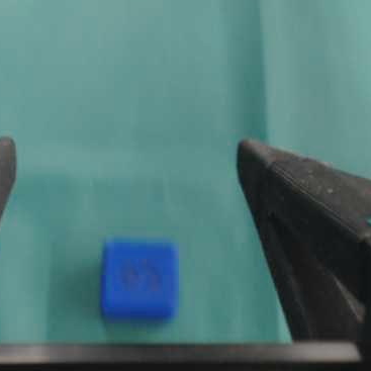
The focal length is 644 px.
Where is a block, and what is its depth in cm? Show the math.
Location: (139, 277)
Opposite edges: (139, 240), (139, 321)
Size in pixels = 321 − 240 = 81 px
Actual size ≈ 4.2 cm
Distance from the camera = focal length × actual size ÷ size in pixels = 644 × 4.2 ÷ 81 = 33.4 cm
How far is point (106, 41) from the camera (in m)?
0.43
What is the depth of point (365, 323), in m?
0.10
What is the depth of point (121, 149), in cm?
39.4
